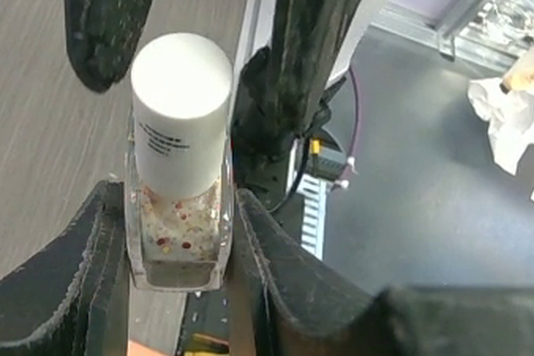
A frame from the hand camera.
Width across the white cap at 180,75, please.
Maybe 0.014 m.
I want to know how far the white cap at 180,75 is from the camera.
Depth: 0.093 m.
